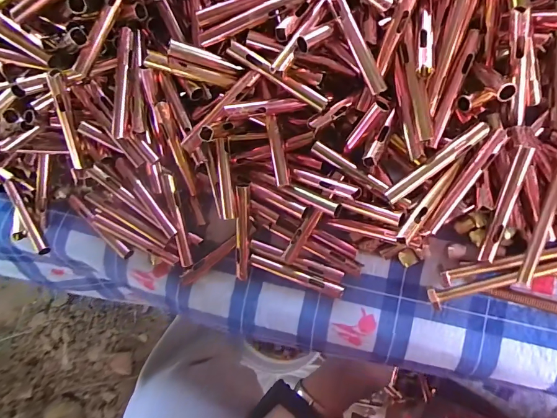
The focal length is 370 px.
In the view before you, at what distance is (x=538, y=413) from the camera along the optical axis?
355mm

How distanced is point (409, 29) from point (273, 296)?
234 millimetres

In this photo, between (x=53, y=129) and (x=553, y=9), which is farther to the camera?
(x=53, y=129)

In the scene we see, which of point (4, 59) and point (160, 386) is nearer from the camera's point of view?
point (4, 59)

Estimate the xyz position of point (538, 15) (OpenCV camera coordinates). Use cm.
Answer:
(17.8, -13.2, 25.2)

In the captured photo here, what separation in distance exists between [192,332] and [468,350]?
433 millimetres

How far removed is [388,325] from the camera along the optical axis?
298 millimetres

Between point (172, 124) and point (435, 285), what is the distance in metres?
0.25

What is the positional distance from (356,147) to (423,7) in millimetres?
103

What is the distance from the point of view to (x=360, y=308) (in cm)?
30.4

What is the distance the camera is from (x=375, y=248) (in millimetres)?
299

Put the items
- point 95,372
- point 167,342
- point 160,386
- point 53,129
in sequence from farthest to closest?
point 95,372, point 167,342, point 160,386, point 53,129

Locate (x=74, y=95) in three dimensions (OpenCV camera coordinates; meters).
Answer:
(-0.167, -0.093, 0.301)

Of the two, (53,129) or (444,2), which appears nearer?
(444,2)

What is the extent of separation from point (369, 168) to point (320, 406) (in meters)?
0.27

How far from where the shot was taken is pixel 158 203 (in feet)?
1.04

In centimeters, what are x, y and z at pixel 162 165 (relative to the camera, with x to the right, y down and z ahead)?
(-10.3, -3.8, 32.6)

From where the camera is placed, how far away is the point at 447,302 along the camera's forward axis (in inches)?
11.50

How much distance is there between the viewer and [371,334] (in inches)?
11.83

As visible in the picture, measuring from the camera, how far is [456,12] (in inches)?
9.55

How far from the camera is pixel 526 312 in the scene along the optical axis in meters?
0.28

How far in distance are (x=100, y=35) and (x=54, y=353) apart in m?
1.00

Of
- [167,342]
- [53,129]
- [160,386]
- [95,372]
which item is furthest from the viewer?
[95,372]
